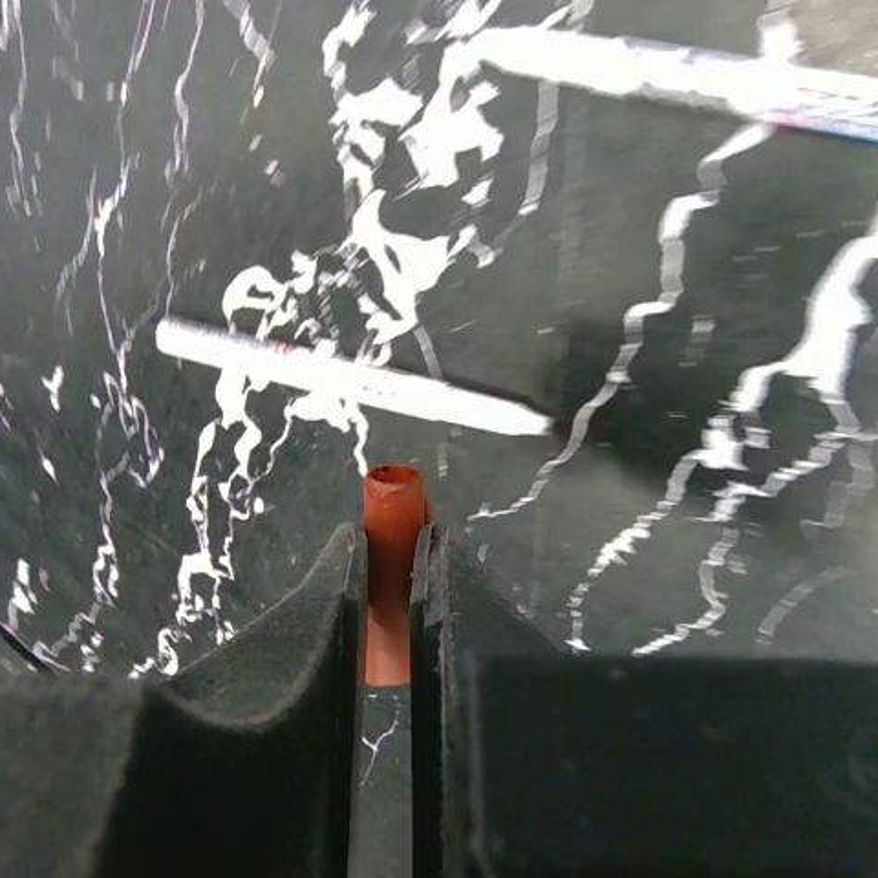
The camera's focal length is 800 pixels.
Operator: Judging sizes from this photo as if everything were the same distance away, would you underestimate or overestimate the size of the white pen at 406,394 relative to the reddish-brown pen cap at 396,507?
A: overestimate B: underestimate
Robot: B
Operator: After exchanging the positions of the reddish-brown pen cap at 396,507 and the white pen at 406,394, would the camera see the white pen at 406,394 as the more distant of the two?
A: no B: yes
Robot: A
